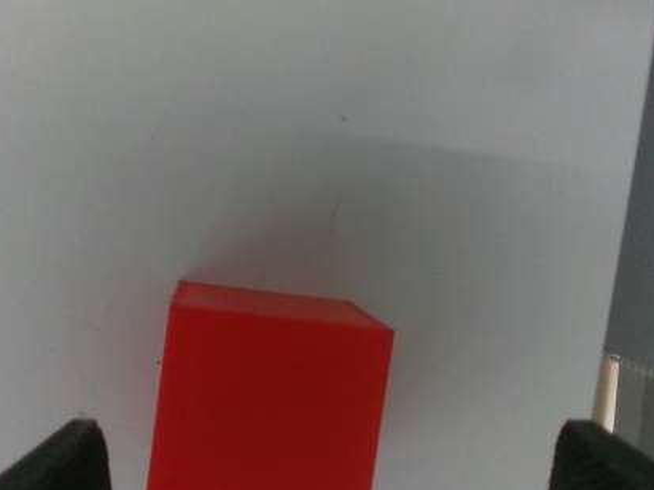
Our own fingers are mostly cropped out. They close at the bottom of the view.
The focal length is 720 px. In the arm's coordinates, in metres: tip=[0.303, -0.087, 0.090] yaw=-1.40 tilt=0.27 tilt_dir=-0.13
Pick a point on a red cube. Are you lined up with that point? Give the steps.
Red cube: pixel (266, 409)
Spot straight below the gripper: (311, 421)
Gap right in the image ≈ -0.009 m
Gap up in the image ≈ 0.003 m
Image right, in the arm's axes = (cos(yaw), sin(yaw)) = (cos(-1.40), sin(-1.40)) = (0.170, -0.985)
Image up, in the arm's axes = (-sin(yaw), cos(yaw)) = (0.985, 0.170)
Move = gap right · image right + gap up · image up = -0.009 · (0.170, -0.985) + 0.003 · (0.985, 0.170) = (0.001, 0.009) m
Target = tip + move = (0.303, -0.087) + (0.001, 0.009) = (0.304, -0.078) m
Length of the move = √(0.001² + 0.009²) = 0.009 m
Lined up (within 0.02 m)? 0.009 < 0.02, so yes
